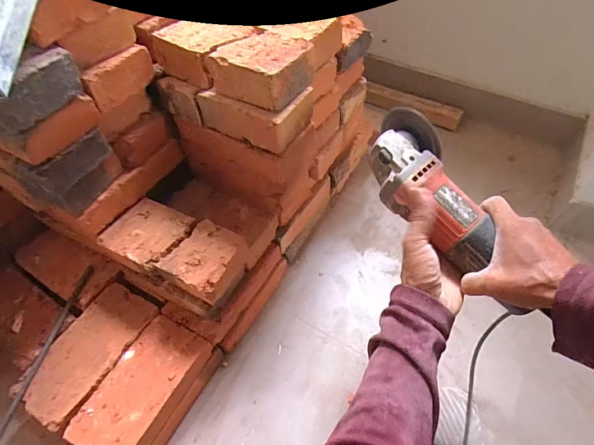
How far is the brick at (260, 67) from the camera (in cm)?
46.8
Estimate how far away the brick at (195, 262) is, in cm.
54.2
